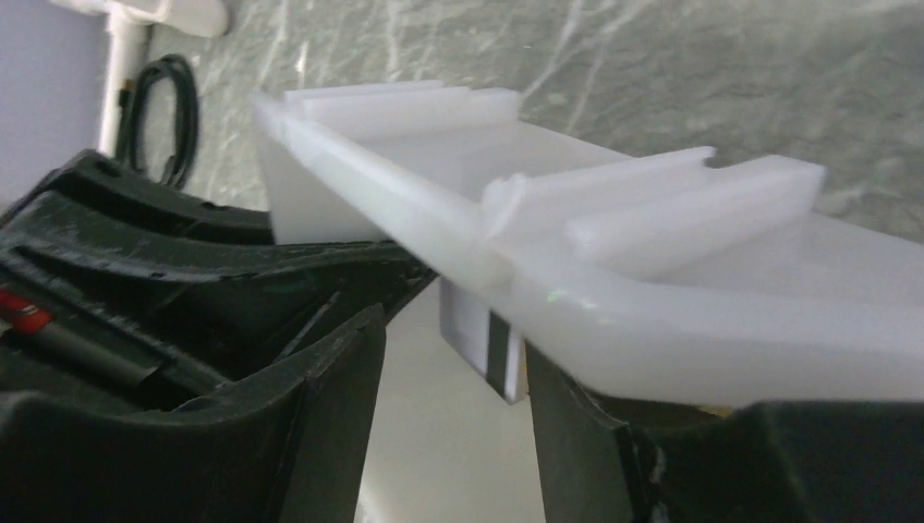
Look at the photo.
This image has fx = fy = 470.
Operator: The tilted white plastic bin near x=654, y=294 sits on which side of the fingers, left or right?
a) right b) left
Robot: a
